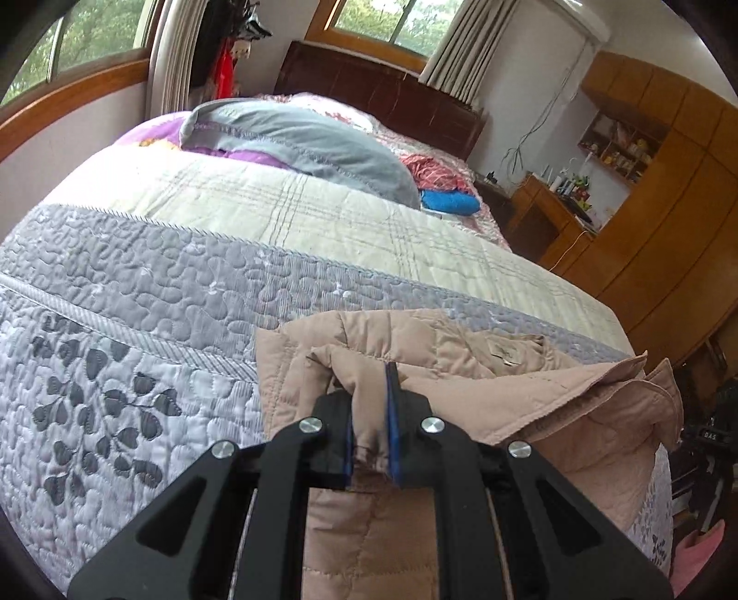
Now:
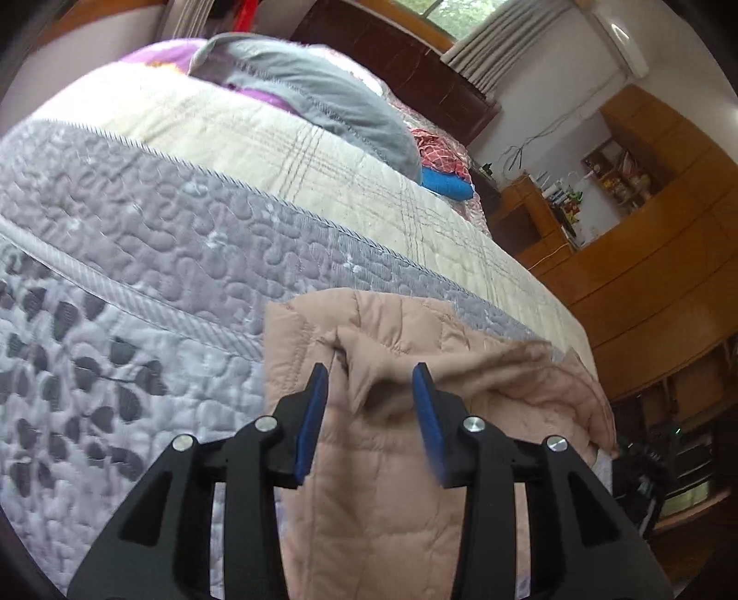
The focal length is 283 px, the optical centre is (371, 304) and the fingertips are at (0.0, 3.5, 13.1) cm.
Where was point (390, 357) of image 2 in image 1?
[370, 365]
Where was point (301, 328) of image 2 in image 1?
[284, 345]
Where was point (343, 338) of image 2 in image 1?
[322, 351]
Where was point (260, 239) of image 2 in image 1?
[254, 281]
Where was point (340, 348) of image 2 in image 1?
[321, 361]
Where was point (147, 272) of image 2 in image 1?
[161, 320]
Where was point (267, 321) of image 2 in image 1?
[256, 344]
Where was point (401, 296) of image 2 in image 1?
[389, 311]
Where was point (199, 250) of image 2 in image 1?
[202, 298]
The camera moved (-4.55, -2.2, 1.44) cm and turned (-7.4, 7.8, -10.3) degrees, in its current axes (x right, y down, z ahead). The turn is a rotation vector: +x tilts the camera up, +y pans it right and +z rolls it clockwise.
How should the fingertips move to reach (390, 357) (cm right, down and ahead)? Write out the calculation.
In image 1: (370, 365)
Lens distortion: small
Without the rotation = (370, 365) rotated by (7.4, -7.8, 10.3) degrees = (324, 324)
Disparity in x = 324 − 390 = -66 px
Pixels from centre = 324 − 371 = -47 px
Depth = (focal length × move right − pixels from centre × move ahead) ÷ disparity = (283 × (-4.55) − (-47) × 1.44) ÷ (-66) = (-1287.65 − (-67.68)) ÷ (-66) = -1219.97 ÷ (-66) = 18.5 cm
Right of the camera = (x − centre x) × depth ÷ focal length = (390 − 371) × 18.5 ÷ 283 = 1.2 cm
Down from the camera = (y − centre y) × depth ÷ focal length = (357 − 304) × 18.5 ÷ 283 = 3.5 cm
Offset = (right, down, depth) − fingertips = (1.2, 3.5, 18.5) − (0.0, 3.5, 13.1) = (1.2, 0.0, 5.4) cm
Between the fingers? no
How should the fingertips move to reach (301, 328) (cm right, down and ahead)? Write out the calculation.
In image 1: (284, 345)
Lens distortion: small
Without the rotation = (284, 345) rotated by (7.4, -7.8, 10.3) degrees = (238, 289)
Disparity in x = 238 − 301 = -63 px
Pixels from centre = 238 − 371 = -133 px
Depth = (focal length × move right − pixels from centre × move ahead) ÷ disparity = (283 × (-4.55) − (-133) × 1.44) ÷ (-63) = (-1287.65 − (-191.52)) ÷ (-63) = -1096.13 ÷ (-63) = 17.4 cm
Right of the camera = (x − centre x) × depth ÷ focal length = (301 − 371) × 17.4 ÷ 283 = -4.3 cm
Down from the camera = (y − centre y) × depth ÷ focal length = (328 − 304) × 17.4 ÷ 283 = 1.5 cm
Offset = (right, down, depth) − fingertips = (-4.3, 1.5, 17.4) − (0.0, 3.5, 13.1) = (-4.3, -2.0, 4.3) cm
Between the fingers? no
